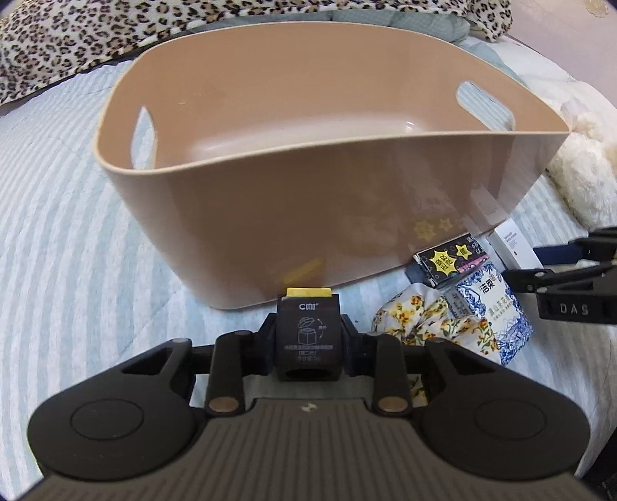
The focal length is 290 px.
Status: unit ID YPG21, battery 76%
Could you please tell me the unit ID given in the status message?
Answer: The unit ID is YPG21.
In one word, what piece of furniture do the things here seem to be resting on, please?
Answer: Bed
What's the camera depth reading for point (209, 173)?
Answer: 2.7 inches.
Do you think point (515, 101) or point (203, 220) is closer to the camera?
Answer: Point (203, 220).
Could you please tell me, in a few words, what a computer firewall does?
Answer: Filters network traffic
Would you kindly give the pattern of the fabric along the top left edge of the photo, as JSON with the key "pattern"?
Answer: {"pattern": "leopard print"}
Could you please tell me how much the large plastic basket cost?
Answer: I'm sorry, but I can't tell the basket's price from a photo.
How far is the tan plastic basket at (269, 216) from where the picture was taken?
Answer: 3.6 inches.
